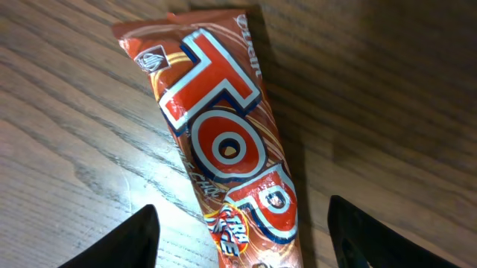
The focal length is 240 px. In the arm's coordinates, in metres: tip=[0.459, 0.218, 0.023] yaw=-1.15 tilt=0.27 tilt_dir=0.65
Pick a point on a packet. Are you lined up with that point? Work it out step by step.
Packet: pixel (191, 48)
Where the gripper would land: (236, 214)
Error right in the picture ≈ -0.017 m
Error up in the picture ≈ 0.066 m
Picture right, in the arm's axes = (cos(yaw), sin(yaw)) = (cos(-1.15), sin(-1.15)) = (0.408, -0.913)
Picture up, in the arm's axes = (-sin(yaw), cos(yaw)) = (0.913, 0.408)
Move = error right × picture right + error up × picture up = -0.017 × (0.408, -0.913) + 0.066 × (0.913, 0.408) = (0.053, 0.042) m
Target = tip + move = (0.459, 0.218) + (0.053, 0.042) = (0.512, 0.260) m
Length of the move = √(0.053² + 0.042²) = 0.068 m
Lined up (within 0.02 m)? 0.068 ≥ 0.02, so no
